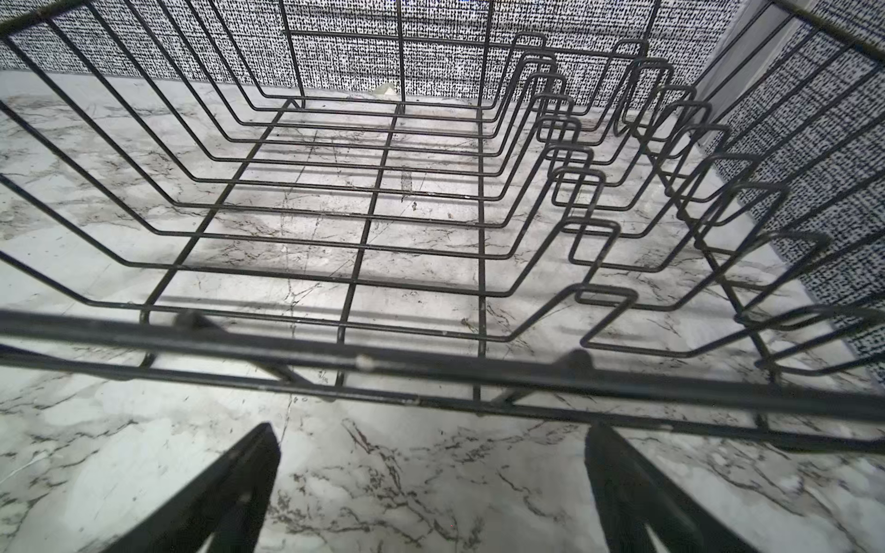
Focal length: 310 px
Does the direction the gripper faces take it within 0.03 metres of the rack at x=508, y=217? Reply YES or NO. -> NO
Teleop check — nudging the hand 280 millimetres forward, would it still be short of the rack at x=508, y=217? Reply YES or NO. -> NO
